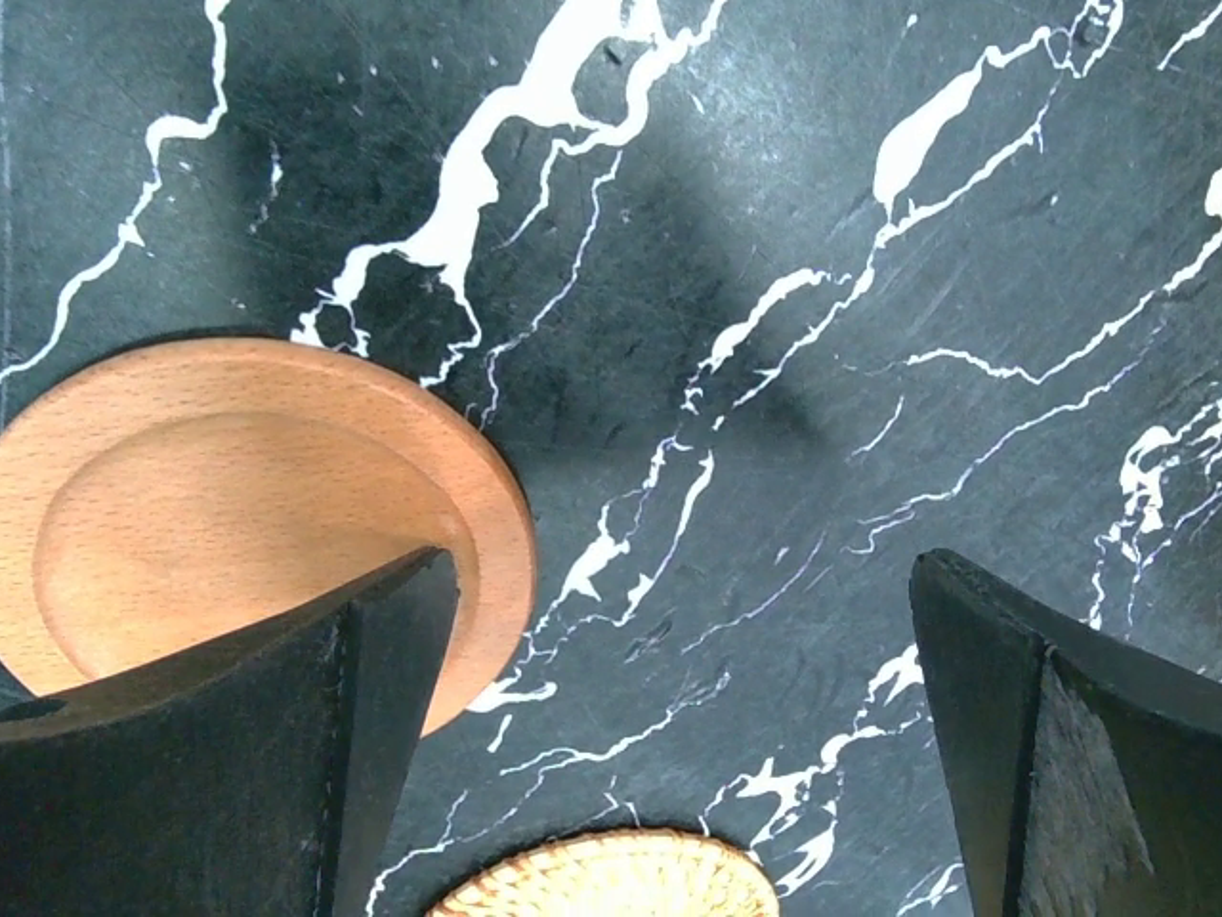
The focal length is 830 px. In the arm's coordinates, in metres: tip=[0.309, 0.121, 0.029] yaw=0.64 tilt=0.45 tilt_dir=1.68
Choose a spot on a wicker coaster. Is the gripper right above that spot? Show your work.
Wicker coaster: at (642, 870)
Going straight down, the gripper lands at: (655, 510)
Error right in the image ≈ -0.007 m
Error up in the image ≈ -0.105 m
Image right, in the arm's axes = (cos(yaw), sin(yaw)) = (cos(0.64), sin(0.64)) = (0.802, 0.597)
Image up, in the arm's axes = (-sin(yaw), cos(yaw)) = (-0.597, 0.802)
Move = error right × image right + error up × image up = -0.007 × (0.802, 0.597) + (-0.105) × (-0.597, 0.802) = (0.057, -0.088) m
New position = tip + move = (0.309, 0.121) + (0.057, -0.088) = (0.366, 0.033) m
Distance to move = √(0.057² + (-0.088)²) = 0.105 m
Lined up (within 0.02 m)? 0.105 ≥ 0.02, so no
